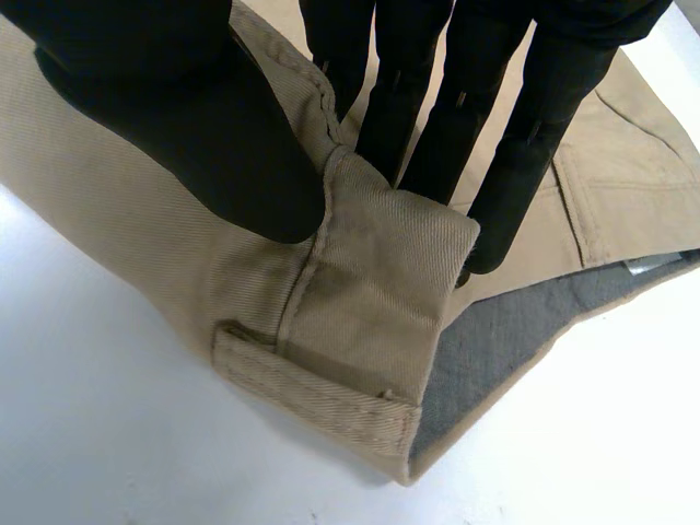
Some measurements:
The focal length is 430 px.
distance camera to the spot at pixel (555, 326): 191mm.
the spot at pixel (74, 451) compared to the spot at pixel (459, 369), nearer: The spot at pixel (74, 451).
distance between the spot at pixel (295, 96) and the spot at pixel (229, 491): 114mm.
the spot at pixel (611, 348) ↔ the spot at pixel (310, 482) distance: 158mm.
the spot at pixel (611, 348) minus the spot at pixel (310, 482) depth: 74mm.
distance from camera to the spot at pixel (295, 96): 124mm.
real distance the spot at pixel (459, 369) to the spot at pixel (74, 451): 127mm.
